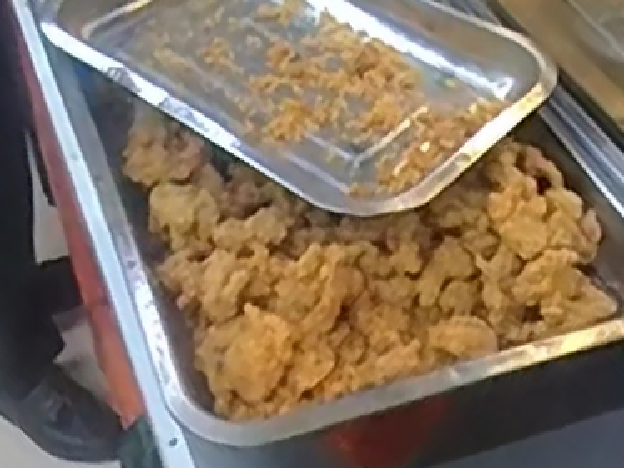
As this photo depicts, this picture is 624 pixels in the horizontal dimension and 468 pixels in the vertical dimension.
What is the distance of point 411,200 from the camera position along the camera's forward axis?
57.4cm

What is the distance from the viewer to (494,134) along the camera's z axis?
59.7cm

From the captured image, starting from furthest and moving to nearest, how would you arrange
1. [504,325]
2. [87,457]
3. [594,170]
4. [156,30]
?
[87,457], [156,30], [594,170], [504,325]

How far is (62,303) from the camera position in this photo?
5.720ft

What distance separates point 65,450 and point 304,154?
113.7 cm

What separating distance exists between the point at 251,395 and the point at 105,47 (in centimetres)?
27.8

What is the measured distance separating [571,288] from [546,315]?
3.8cm

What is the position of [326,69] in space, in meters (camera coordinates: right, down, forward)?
(0.009, -0.108, 0.681)

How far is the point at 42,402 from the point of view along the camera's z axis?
165.0cm

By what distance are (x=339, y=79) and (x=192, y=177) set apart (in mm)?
114

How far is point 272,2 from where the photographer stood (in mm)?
735

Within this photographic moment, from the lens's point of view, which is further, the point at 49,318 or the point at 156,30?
the point at 49,318

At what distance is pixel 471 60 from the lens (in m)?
0.675

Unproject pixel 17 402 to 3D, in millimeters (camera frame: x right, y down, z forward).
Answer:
(-462, 264, 1672)

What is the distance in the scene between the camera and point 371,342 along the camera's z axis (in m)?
0.573

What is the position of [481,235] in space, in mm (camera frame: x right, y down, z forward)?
(97, 1, 598)

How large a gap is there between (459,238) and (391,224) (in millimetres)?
43

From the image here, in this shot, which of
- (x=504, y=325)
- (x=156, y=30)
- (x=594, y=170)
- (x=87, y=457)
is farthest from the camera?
(x=87, y=457)

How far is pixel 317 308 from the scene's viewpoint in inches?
21.96

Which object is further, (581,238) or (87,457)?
(87,457)

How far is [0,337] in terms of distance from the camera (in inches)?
68.22

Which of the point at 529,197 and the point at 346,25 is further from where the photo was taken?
the point at 346,25

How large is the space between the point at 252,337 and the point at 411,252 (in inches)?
4.23
